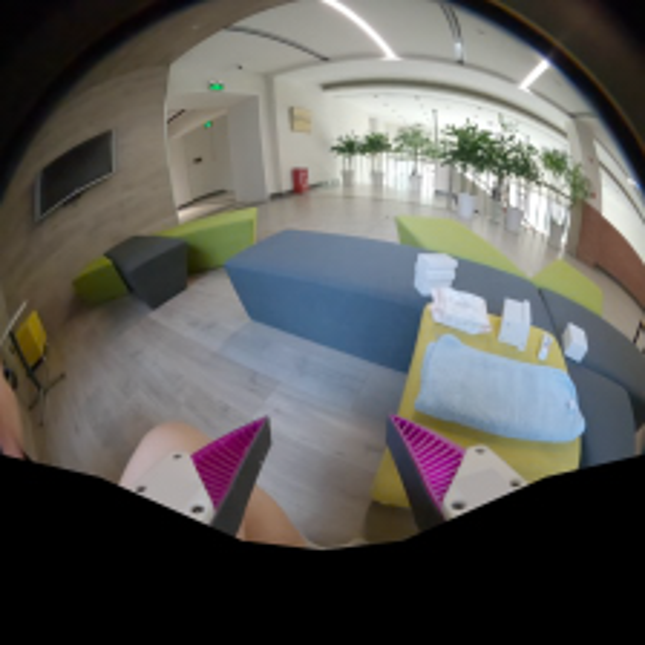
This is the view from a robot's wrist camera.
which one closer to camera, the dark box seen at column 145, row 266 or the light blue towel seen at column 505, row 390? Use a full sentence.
Weighing the dark box seen at column 145, row 266 against the light blue towel seen at column 505, row 390 for camera distance, the nearer is the light blue towel.
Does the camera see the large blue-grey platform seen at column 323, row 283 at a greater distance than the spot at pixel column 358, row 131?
No
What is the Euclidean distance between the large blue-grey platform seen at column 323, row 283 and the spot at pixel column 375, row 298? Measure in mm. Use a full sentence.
The 3D distance between the large blue-grey platform seen at column 323, row 283 and the spot at pixel column 375, row 298 comes to 185 millimeters.
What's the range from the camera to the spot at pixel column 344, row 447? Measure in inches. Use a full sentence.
The distance from the camera to the spot at pixel column 344, row 447 is 28.9 inches.
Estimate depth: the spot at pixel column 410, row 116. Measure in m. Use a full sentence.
Looking through the camera, the spot at pixel column 410, row 116 is about 4.542 meters away.
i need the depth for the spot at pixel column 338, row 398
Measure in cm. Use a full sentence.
The estimated depth of the spot at pixel column 338, row 398 from the camera is 89.2 centimeters.
